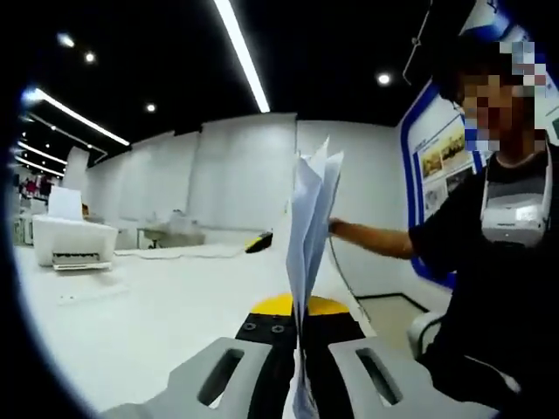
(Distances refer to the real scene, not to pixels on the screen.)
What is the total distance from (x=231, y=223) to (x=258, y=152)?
3.607 ft

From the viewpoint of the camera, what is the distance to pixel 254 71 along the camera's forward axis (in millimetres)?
1582

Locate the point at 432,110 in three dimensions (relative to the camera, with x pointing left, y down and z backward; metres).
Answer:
(-1.411, -1.021, -1.284)

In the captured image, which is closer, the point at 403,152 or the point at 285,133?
the point at 403,152

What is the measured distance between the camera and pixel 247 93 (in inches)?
93.52

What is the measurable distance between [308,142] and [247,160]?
0.927 metres

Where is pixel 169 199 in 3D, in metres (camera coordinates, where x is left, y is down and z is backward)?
(2.158, -0.178, -2.610)

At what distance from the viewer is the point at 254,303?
0.412m

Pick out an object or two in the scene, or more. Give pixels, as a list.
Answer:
- printer [74,243]
- white table [131,314]

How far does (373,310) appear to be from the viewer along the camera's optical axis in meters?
1.706

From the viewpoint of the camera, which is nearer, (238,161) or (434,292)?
(434,292)

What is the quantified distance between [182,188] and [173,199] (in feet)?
0.856

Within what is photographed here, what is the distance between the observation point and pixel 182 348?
0.172 m

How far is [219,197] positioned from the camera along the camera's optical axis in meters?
2.539

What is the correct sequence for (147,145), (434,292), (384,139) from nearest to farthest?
(434,292) → (384,139) → (147,145)

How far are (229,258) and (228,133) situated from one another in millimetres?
2377

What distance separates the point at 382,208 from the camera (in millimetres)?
2212

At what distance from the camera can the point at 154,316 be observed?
0.757 feet
